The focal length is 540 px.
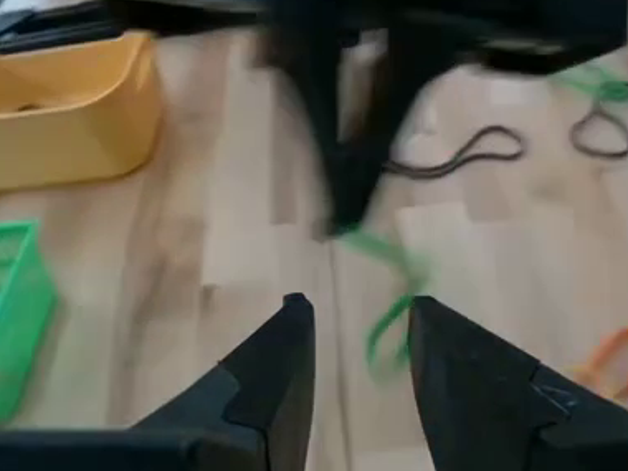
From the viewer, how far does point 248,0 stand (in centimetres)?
18.3

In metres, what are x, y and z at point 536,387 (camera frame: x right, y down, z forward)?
(0.028, 0.019, 0.067)

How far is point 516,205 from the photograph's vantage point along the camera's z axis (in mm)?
346

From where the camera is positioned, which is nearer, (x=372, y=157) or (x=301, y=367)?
(x=301, y=367)

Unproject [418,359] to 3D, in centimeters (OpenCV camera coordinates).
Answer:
(1.9, 2.2, 9.6)

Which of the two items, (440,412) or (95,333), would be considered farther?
(95,333)

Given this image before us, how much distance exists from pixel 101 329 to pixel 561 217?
0.295 m

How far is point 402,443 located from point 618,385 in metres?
0.111

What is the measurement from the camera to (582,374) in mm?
271

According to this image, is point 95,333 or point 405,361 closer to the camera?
point 405,361

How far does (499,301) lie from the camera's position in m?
0.304

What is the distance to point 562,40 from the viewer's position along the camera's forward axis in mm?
198

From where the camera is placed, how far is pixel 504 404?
0.064 meters

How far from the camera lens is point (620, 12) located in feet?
0.614

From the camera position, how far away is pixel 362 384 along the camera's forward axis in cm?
28.5

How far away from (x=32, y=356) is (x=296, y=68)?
249 mm

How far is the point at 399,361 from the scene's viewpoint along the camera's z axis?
29.0 centimetres

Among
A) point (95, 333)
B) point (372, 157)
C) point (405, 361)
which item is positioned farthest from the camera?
point (95, 333)

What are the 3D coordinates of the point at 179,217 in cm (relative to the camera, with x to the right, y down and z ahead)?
(-9.6, -1.3, 38.3)

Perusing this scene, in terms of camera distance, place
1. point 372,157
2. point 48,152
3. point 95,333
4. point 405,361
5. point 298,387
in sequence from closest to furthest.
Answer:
point 298,387 < point 372,157 < point 405,361 < point 95,333 < point 48,152

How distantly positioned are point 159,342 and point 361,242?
0.139 meters

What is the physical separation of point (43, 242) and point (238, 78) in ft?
0.718

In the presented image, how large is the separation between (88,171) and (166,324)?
0.505 feet
